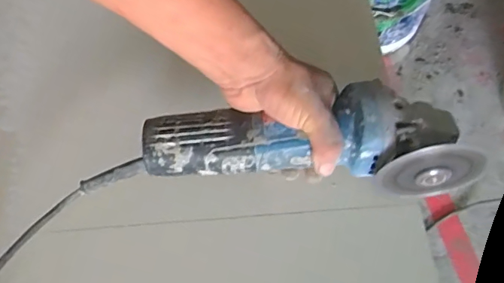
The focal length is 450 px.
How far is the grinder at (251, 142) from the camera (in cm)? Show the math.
Edge pixels: (93, 177), (470, 182)
Actual size: about 33.0 cm
Apparent size = sqrt((470 - 93)^2 + (182 - 177)^2) = 377 px
Distance = focal length * actual size / apparent size = 450 * 33.0 / 377 = 39.4 cm
